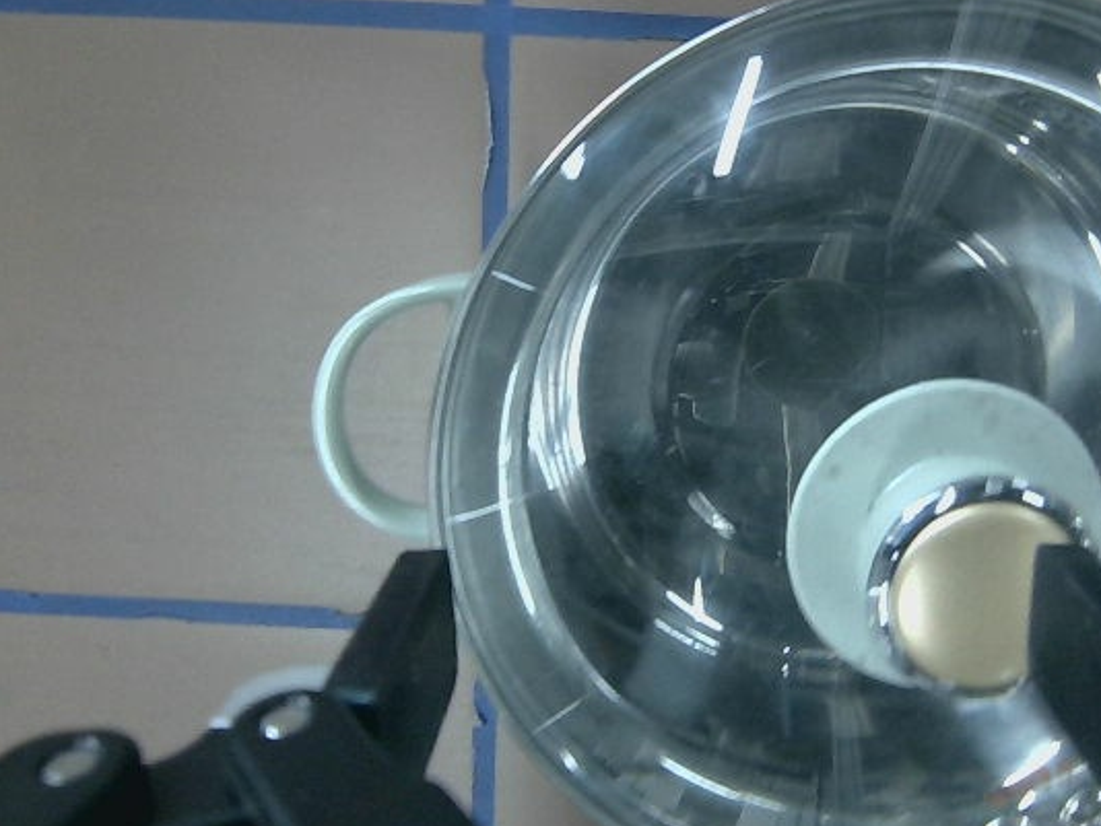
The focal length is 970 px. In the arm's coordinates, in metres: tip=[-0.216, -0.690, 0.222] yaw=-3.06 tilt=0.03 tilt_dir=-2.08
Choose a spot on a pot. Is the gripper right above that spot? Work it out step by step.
Pot: pixel (908, 252)
Spot straight below the gripper: (706, 352)
Offset right in the image ≈ 0.071 m
Offset up in the image ≈ 0.034 m
Image right, in the arm's axes = (cos(yaw), sin(yaw)) = (cos(-3.06), sin(-3.06)) = (-0.997, -0.082)
Image up, in the arm's axes = (-sin(yaw), cos(yaw)) = (0.082, -0.997)
Move = offset right * image right + offset up * image up = 0.071 * (-0.997, -0.082) + 0.034 * (0.082, -0.997) = (-0.068, -0.040) m
Target = tip + move = (-0.216, -0.690) + (-0.068, -0.040) = (-0.284, -0.730) m
Distance to move = sqrt((-0.068)^2 + (-0.040)^2) = 0.079 m
Lined up (within 0.02 m)? 0.079 >= 0.02, so no
